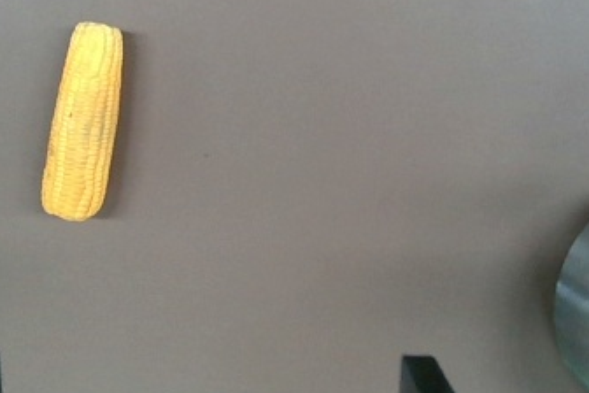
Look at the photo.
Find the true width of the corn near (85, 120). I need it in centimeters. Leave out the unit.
4.9

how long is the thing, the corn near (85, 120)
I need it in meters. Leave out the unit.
0.150

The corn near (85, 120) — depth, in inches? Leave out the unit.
20.1

